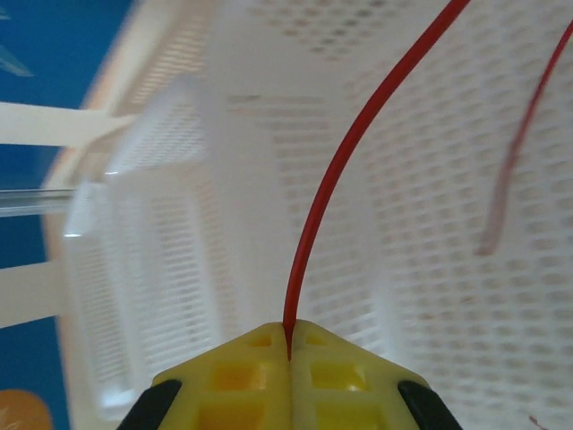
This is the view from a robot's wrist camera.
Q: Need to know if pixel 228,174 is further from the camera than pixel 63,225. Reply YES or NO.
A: NO.
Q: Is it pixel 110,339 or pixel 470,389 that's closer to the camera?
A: Pixel 470,389.
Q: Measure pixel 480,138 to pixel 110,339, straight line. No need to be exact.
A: 68 cm.
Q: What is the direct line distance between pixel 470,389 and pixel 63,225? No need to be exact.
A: 78 cm.
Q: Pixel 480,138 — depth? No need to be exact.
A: 21 cm.
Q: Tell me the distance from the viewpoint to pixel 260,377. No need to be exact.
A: 7 cm.
